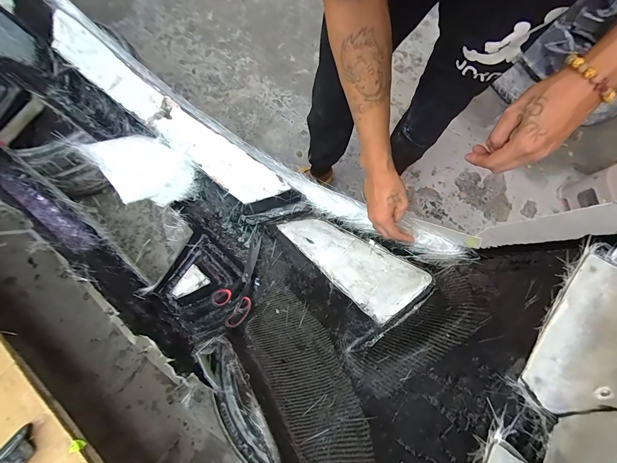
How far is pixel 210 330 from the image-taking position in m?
0.686

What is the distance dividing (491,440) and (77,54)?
1.262m

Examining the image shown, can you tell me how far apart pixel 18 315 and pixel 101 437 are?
468 mm

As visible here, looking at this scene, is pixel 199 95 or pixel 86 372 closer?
pixel 86 372

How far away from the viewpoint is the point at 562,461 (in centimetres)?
19.2

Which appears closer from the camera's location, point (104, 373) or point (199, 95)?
point (104, 373)

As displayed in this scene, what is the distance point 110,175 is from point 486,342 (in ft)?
2.828

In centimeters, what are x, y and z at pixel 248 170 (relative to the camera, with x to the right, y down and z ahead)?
(-15.7, -15.9, 76.0)

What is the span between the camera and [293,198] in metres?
0.734

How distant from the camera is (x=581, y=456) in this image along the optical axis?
0.610ft

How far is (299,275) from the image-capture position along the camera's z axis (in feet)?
2.098

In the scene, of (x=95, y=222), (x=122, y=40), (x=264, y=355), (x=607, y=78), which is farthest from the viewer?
(x=122, y=40)

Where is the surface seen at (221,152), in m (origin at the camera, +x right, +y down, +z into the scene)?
(-0.236, -0.213, 0.789)

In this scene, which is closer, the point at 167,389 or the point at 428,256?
the point at 428,256

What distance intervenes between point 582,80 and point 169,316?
841 millimetres

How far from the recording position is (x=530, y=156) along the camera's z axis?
349 mm

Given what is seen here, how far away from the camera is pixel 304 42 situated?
1309 mm

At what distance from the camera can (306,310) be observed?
1.901 ft

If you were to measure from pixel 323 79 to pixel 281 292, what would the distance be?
0.476 meters

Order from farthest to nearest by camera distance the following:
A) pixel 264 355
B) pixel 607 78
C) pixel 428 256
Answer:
pixel 264 355, pixel 428 256, pixel 607 78

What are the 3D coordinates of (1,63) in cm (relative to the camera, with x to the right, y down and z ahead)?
(-92.3, -50.6, 87.9)

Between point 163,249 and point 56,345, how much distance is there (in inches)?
16.59

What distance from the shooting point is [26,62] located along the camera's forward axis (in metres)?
0.925
